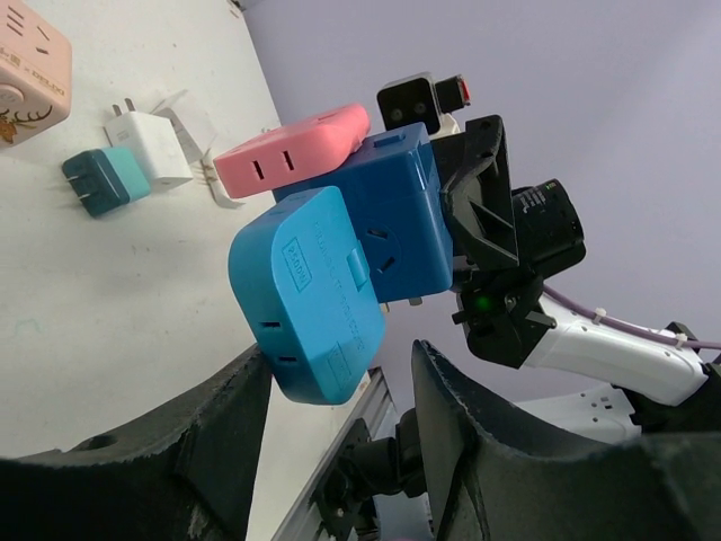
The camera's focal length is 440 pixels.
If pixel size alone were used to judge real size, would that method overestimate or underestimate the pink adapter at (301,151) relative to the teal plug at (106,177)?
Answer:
overestimate
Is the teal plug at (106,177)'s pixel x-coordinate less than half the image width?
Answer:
yes
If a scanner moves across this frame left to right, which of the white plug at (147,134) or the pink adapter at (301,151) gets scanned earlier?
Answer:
the white plug
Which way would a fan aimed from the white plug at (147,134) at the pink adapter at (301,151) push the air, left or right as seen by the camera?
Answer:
right
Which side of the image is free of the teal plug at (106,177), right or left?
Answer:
right
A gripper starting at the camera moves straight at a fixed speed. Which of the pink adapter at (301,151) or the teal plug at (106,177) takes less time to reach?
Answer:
the pink adapter
